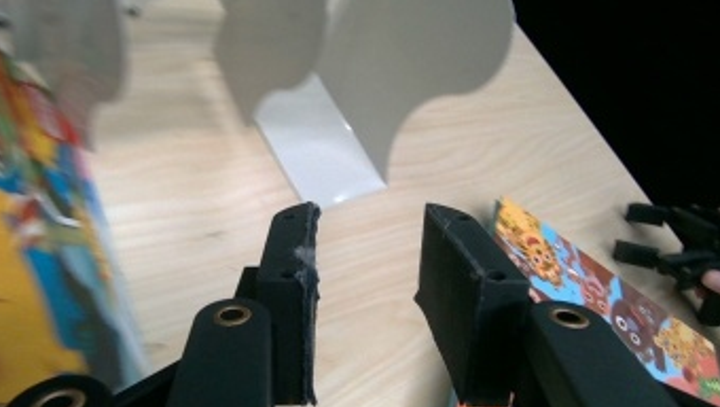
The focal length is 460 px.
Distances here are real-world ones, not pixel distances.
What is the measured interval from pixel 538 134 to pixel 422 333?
1.116 feet

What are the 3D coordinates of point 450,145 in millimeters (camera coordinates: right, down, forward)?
(90, -59, 471)

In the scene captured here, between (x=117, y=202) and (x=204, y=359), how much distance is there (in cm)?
24.9

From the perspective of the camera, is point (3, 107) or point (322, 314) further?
point (322, 314)

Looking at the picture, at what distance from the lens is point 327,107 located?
0.408 m

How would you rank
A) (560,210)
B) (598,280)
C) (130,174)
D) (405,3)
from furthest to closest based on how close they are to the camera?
(560,210) → (598,280) → (405,3) → (130,174)

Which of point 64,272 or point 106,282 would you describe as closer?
point 64,272

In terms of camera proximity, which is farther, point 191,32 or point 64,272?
point 191,32

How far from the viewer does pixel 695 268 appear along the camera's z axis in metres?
0.469

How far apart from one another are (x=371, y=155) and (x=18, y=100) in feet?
0.833

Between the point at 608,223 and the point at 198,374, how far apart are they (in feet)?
1.889

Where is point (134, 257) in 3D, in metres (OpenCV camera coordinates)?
(-0.132, 0.032, 0.261)

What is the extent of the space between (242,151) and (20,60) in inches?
5.71

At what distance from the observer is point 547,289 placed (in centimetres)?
38.3

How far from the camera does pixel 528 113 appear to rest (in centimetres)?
58.6

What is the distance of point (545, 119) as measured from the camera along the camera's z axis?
0.598m

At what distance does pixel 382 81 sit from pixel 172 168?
17.5 centimetres

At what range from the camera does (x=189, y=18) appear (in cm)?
38.2

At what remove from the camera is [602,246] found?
1.688ft

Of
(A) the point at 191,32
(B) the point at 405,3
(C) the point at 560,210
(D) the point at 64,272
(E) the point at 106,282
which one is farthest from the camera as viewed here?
(C) the point at 560,210

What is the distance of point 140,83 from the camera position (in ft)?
1.062

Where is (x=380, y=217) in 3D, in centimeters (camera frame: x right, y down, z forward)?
(1.6, 1.1, 37.4)

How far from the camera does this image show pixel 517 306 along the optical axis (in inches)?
3.03
